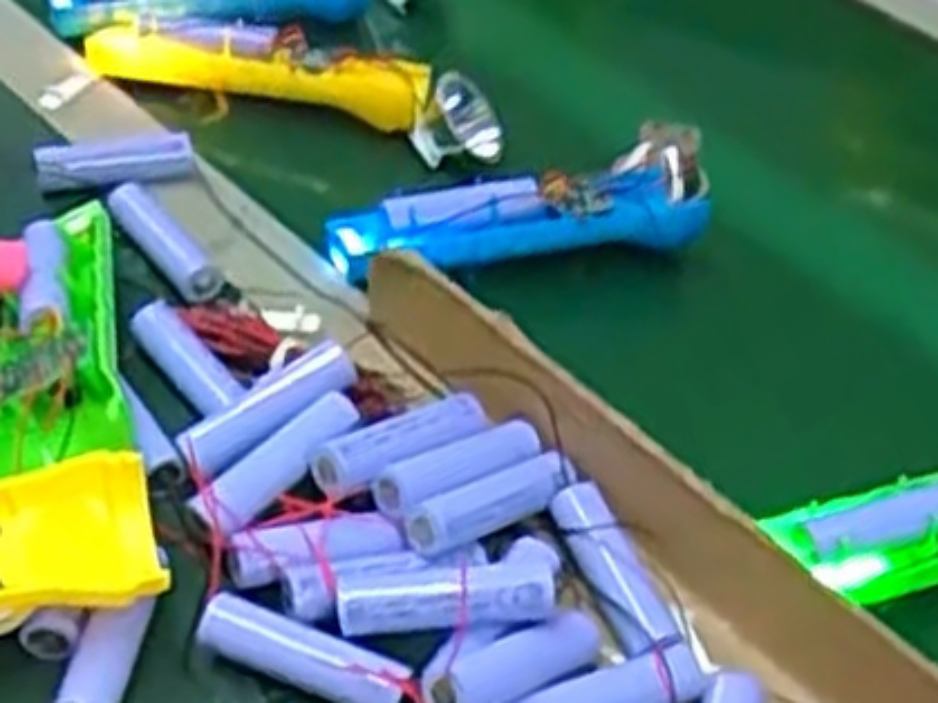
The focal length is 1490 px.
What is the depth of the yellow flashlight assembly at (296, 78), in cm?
68.2
